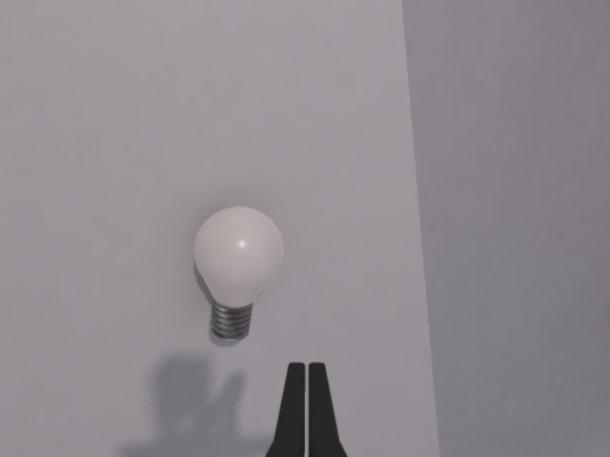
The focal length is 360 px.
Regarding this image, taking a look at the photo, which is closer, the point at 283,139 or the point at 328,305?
the point at 283,139

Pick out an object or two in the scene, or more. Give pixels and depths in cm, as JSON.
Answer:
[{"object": "bulb", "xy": [236, 266], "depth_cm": 19.6}]

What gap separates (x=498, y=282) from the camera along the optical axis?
56.85 inches

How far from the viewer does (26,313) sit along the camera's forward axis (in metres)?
0.208

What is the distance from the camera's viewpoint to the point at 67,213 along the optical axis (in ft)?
0.658

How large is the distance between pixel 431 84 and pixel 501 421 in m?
1.776

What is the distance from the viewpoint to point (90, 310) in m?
0.223

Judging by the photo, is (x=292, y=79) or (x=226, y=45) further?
(x=292, y=79)

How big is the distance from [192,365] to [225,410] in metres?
0.058

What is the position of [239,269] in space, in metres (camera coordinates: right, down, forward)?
(-0.036, 0.023, 0.197)

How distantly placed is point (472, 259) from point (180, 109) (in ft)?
4.360

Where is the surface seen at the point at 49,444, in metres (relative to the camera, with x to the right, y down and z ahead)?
(-0.172, 0.145, 0.240)

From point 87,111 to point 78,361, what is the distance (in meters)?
0.156

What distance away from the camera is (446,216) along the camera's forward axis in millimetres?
1196

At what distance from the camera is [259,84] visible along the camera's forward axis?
0.221 metres

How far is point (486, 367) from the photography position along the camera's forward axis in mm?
1619

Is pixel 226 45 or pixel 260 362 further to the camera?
pixel 260 362

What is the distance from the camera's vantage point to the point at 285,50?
0.221 metres
